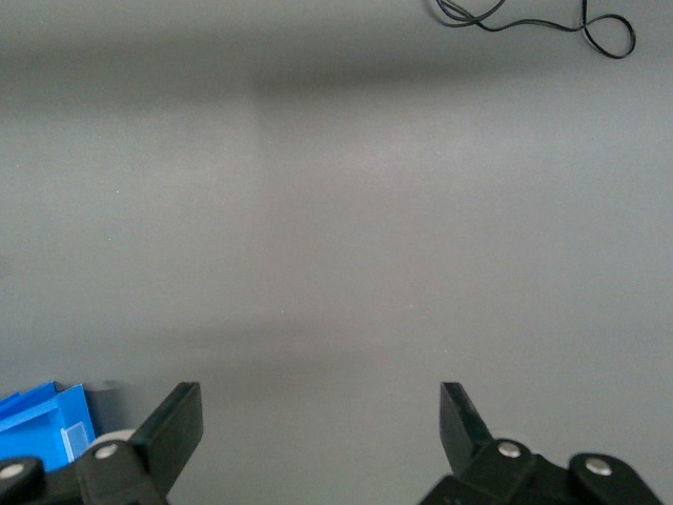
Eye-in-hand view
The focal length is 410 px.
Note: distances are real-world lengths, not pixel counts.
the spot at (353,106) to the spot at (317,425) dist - 0.477 meters.
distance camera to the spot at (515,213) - 0.582 meters.
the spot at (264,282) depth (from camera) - 0.600 meters.
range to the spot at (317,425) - 0.626 meters.
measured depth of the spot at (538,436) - 0.621 meters.
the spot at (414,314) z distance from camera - 0.602 meters.
